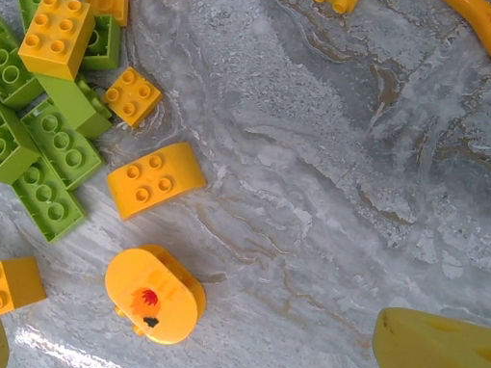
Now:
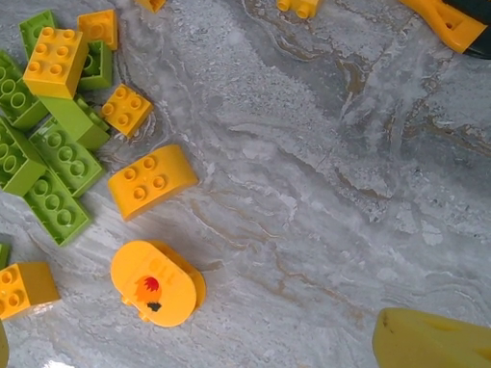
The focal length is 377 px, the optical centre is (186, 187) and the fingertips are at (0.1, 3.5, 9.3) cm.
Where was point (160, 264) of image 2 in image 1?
[161, 277]
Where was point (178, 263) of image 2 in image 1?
[179, 275]
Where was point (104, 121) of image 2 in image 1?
[107, 108]
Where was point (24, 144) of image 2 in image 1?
[15, 126]
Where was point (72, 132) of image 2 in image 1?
[71, 118]
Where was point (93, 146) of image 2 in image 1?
[93, 135]
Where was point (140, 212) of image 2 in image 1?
[140, 213]
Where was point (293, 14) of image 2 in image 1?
[328, 7]
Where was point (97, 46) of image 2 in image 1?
[105, 21]
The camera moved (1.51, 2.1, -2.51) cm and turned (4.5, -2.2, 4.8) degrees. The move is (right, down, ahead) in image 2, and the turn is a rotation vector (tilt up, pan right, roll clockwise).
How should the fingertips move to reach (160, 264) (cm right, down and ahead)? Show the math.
Match in image 1: (161, 277)
Lens distortion: small
Without the rotation = (161, 277) rotated by (-4.5, 2.2, -4.8) degrees = (184, 310)
Shift in y = 310 - 264 = 46 px
Pixels from centre = 310 - 187 = 123 px
Depth = (focal length × move down - pixels from centre × move ahead) / shift = (377 × 2.1 - 123 × (-2.51)) / 46 = (791.7 - (-308.73)) / 46 = 1100.43 / 46 = 23.9 cm
Right of the camera = (x - centre x) × depth / focal length = (160 - 186) × 23.9 / 377 = -1.6 cm
Down from the camera = (y - centre y) × depth / focal length = (264 - 187) × 23.9 / 377 = 4.9 cm
Offset = (right, down, depth) - fingertips = (-1.6, 4.9, 23.9) - (0.1, 3.5, 9.3) = (-1.7, 1.4, 14.6) cm
Is that point where the fingertips would close? no
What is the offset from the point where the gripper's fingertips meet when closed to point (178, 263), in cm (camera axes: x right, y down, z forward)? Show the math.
Match in image 1: (179, 275)
Lens distortion: small
Without the rotation = (179, 275) rotated by (-4.5, 2.2, -4.8) degrees = (202, 307)
Shift in y = 307 - 263 = 44 px
Pixels from centre = 307 - 187 = 120 px
Depth = (focal length × move down - pixels from centre × move ahead) / shift = (377 × 2.1 - 120 × (-2.51)) / 44 = (791.7 - (-301.2)) / 44 = 1092.9 / 44 = 24.8 cm
Right of the camera = (x - centre x) × depth / focal length = (178 - 186) × 24.8 / 377 = -0.5 cm
Down from the camera = (y - centre y) × depth / focal length = (263 - 187) × 24.8 / 377 = 5.0 cm
Offset = (right, down, depth) - fingertips = (-0.5, 5.0, 24.8) - (0.1, 3.5, 9.3) = (-0.6, 1.5, 15.5) cm
Is that point where the fingertips would close? no
